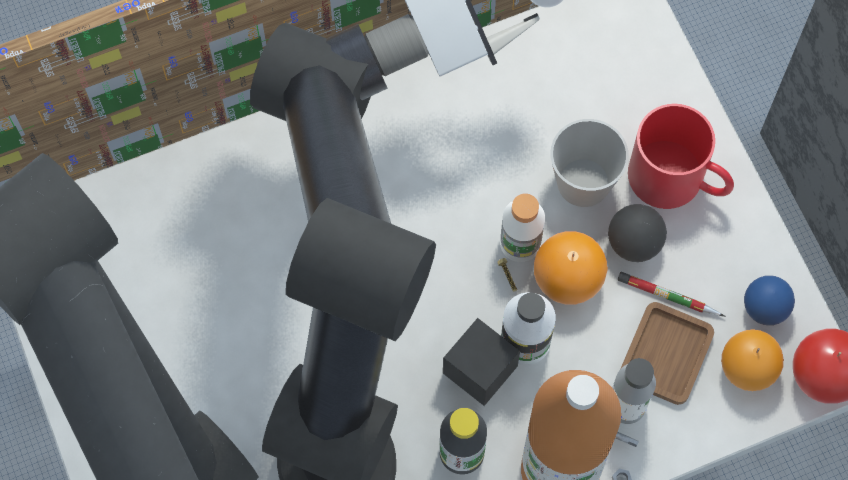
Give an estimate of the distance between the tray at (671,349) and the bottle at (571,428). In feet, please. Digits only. 1.1
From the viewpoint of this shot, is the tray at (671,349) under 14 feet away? Yes.
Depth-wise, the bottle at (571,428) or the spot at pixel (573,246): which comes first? bottle at (571,428)
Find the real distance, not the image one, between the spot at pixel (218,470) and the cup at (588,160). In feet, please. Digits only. 1.9
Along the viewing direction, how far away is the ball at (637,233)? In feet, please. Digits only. 6.7
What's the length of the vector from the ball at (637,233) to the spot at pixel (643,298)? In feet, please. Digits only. 0.3
